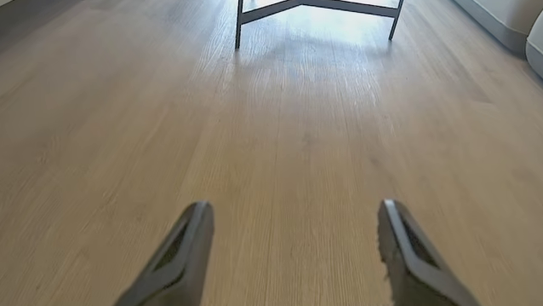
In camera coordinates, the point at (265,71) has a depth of 1.34 metres.
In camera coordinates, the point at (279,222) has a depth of 0.80 metres.
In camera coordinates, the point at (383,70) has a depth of 1.46 metres.
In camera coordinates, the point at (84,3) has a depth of 1.64 metres.
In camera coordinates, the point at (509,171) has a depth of 1.02 metres.
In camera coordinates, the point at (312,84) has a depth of 1.29 metres.
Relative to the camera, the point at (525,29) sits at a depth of 1.67 metres.
